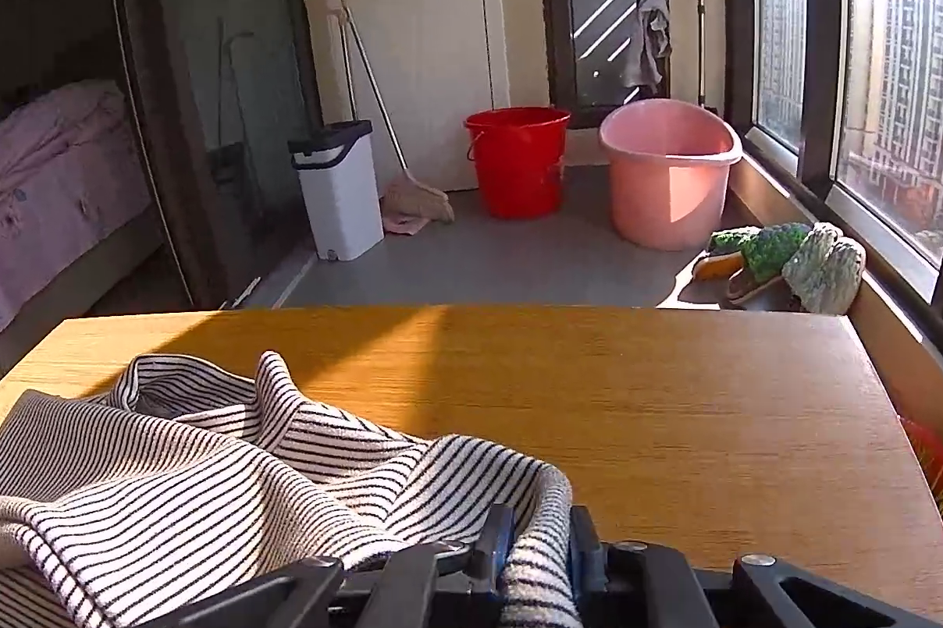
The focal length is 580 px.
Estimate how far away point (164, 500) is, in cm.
12.7
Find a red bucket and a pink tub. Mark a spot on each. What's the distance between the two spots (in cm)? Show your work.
Red bucket: at (517, 146), depth: about 167.9 cm
Pink tub: at (669, 132), depth: about 169.7 cm
Offset in the image plane: about 48.5 cm
Depth offset = 169.7 - 167.9 = 1.8 cm
Total distance = sqrt(offset in the image plane^2 + depth offset^2) = sqrt(48.5^2 + 1.8^2) = 48.5 cm
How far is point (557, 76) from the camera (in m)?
1.87
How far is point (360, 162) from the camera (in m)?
1.57
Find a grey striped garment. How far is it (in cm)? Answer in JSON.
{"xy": [127, 505], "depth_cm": 12.0}
